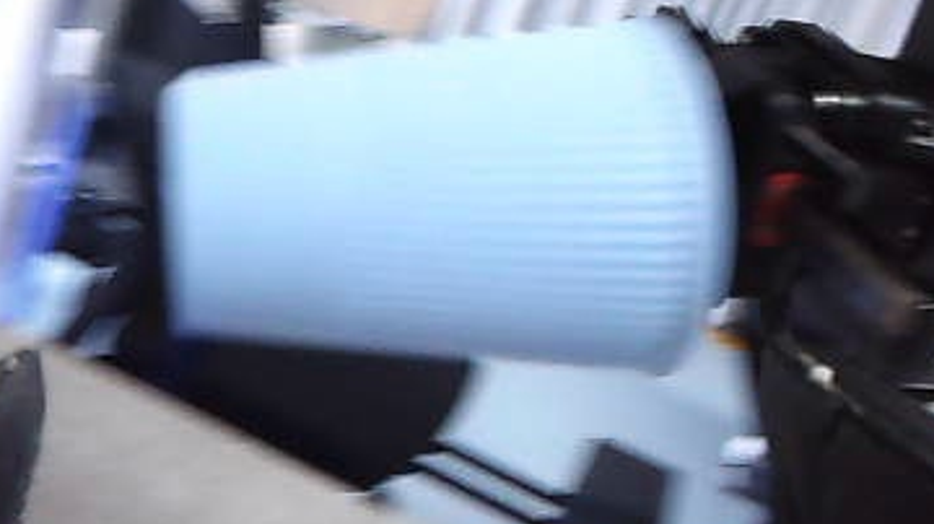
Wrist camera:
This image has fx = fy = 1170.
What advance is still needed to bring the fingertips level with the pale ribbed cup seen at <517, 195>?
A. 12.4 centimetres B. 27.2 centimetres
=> A. 12.4 centimetres
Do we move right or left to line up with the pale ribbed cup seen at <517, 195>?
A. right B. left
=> A. right
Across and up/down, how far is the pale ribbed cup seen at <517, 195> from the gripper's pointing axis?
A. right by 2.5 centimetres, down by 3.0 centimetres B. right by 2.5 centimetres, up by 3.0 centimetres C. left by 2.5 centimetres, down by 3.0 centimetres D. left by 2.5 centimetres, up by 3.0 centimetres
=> A. right by 2.5 centimetres, down by 3.0 centimetres
